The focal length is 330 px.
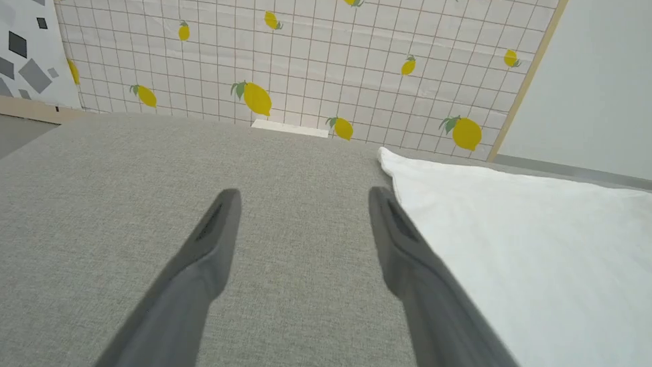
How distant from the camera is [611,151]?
44.54 inches

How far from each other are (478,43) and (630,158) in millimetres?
761

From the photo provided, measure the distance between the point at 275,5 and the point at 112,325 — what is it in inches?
31.31

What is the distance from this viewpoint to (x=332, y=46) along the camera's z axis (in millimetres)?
835

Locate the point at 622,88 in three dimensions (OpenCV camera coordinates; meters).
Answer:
(0.877, -0.281, 1.019)

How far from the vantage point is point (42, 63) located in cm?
89.1

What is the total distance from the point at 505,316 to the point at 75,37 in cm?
115.1

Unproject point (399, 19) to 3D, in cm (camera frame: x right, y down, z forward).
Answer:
(17.4, -39.2, 79.2)

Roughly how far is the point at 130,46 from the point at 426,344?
1054mm

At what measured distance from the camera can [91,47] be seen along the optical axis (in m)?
0.863

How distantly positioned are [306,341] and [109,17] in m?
0.999

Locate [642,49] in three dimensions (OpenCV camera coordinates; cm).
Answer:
(88.7, -37.7, 95.5)

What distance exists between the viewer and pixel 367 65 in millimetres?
858

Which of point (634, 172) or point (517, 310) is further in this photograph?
point (634, 172)

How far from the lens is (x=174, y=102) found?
95.0 centimetres

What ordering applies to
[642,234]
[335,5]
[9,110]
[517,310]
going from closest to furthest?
[517,310]
[642,234]
[335,5]
[9,110]

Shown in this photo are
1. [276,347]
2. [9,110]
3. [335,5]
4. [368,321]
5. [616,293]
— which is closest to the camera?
[276,347]

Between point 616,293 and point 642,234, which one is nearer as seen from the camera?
point 616,293

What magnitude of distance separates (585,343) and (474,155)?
0.804 m

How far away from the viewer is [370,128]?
95.6cm

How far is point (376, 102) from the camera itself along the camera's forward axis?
35.94 inches

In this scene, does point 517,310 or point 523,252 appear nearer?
point 517,310

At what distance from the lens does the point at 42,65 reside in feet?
2.940
